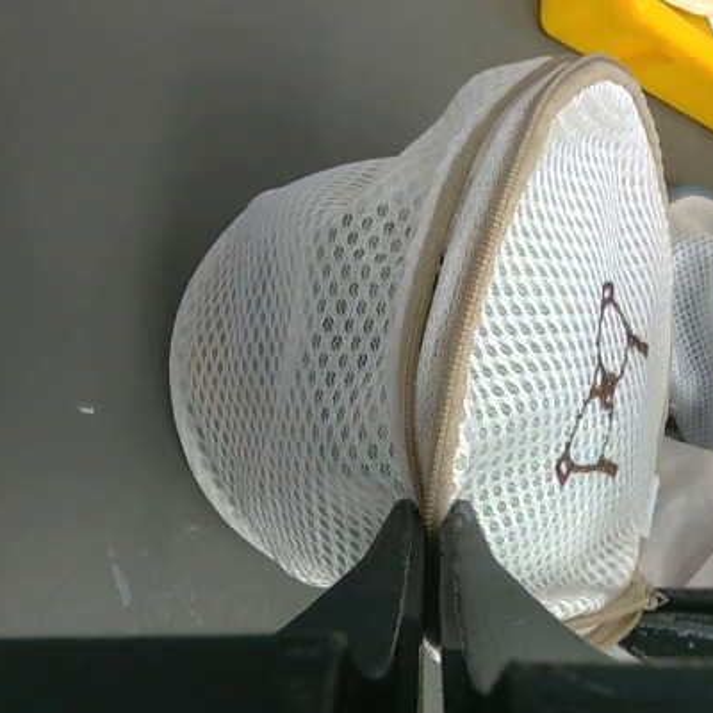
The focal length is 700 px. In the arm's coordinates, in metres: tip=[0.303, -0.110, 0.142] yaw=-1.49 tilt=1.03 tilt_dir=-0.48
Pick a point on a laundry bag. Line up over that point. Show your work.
Laundry bag: at (432, 325)
Spot straight below the gripper: (360, 502)
Offset right in the picture ≈ -0.008 m (measured parallel to the ground, though from here the point appears right of the landing spot)
Offset up in the picture ≈ 0.040 m
Picture right, in the arm's axes = (cos(yaw), sin(yaw)) = (cos(-1.49), sin(-1.49)) = (0.081, -0.997)
Picture up, in the arm's axes = (-sin(yaw), cos(yaw)) = (0.997, 0.081)
Move = offset right × picture right + offset up × picture up = -0.008 × (0.081, -0.997) + 0.040 × (0.997, 0.081) = (0.039, 0.011) m
Goal = tip + move = (0.303, -0.110) + (0.039, 0.011) = (0.342, -0.099) m
Distance to move = √(0.039² + 0.011²) = 0.041 m
Lined up before the move (within 0.02 m)? 0.041 ≥ 0.02, so no
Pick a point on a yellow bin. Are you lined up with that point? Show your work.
Yellow bin: at (665, 45)
Spot straight below the gripper: (360, 502)
Offset right in the picture ≈ 0.198 m
Offset up in the picture ≈ 0.184 m
Picture right, in the arm's axes = (cos(yaw), sin(yaw)) = (cos(-1.49), sin(-1.49)) = (0.081, -0.997)
Picture up, in the arm's axes = (-sin(yaw), cos(yaw)) = (0.997, 0.081)
Move = offset right × picture right + offset up × picture up = 0.198 × (0.081, -0.997) + 0.184 × (0.997, 0.081) = (0.199, -0.183) m
Goal = tip + move = (0.303, -0.110) + (0.199, -0.183) = (0.502, -0.293) m
Distance to move = √(0.199² + (-0.183)²) = 0.270 m
Lined up (within 0.02 m)? 0.270 ≥ 0.02, so no
